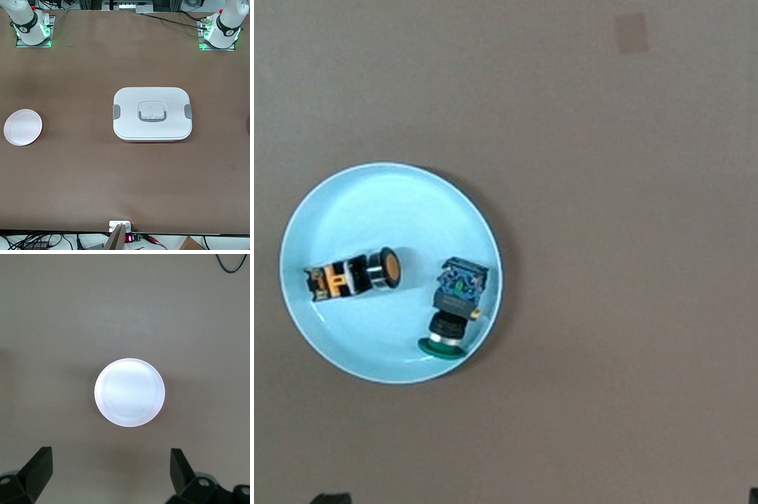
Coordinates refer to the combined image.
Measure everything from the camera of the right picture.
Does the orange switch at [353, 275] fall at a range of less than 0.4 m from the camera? no
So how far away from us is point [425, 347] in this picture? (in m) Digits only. 0.553
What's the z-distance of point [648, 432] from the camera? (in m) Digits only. 0.564
